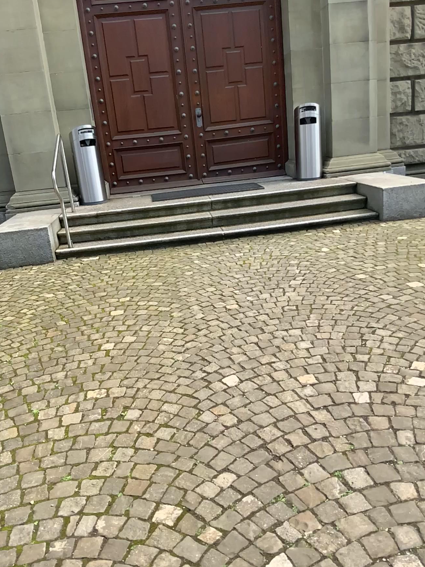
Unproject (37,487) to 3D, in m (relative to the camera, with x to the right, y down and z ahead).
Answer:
(-0.73, 0.85, 2.17)

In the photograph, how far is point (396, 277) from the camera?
4136mm

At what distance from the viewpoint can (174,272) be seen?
4985 mm

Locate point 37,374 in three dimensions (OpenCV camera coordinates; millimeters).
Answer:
(-1065, 557, 3176)

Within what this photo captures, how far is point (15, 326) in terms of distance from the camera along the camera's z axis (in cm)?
405

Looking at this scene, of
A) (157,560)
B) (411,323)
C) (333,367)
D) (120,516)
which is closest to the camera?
(157,560)

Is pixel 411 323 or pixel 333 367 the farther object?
pixel 411 323

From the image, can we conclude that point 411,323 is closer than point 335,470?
No

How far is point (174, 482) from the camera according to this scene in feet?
6.94

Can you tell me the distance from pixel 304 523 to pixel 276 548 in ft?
0.47

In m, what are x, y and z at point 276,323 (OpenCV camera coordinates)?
(0.44, 0.27, 3.57)

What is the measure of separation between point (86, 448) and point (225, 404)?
707 mm

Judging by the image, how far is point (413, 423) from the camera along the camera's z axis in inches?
91.1

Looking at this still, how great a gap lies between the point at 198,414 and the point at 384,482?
940mm

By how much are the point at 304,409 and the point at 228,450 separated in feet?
1.52

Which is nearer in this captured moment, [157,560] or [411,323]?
[157,560]

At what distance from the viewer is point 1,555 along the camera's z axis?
185 centimetres

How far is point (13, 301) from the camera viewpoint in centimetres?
465

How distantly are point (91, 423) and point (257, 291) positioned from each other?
6.54 feet

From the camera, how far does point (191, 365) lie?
3.10m

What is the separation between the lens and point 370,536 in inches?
69.2

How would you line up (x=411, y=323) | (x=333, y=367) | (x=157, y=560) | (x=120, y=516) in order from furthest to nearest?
1. (x=411, y=323)
2. (x=333, y=367)
3. (x=120, y=516)
4. (x=157, y=560)

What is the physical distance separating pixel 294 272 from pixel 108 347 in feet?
6.21
